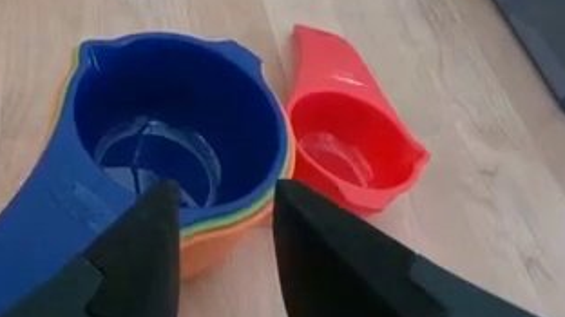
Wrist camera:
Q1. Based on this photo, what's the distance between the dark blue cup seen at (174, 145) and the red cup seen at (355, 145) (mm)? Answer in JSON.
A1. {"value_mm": 88}

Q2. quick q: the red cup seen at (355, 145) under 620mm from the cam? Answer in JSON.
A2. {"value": true}

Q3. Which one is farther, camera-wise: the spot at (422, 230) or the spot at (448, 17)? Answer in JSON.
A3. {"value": "spot at (448, 17)"}

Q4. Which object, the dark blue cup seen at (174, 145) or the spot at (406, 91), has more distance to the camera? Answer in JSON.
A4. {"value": "spot at (406, 91)"}

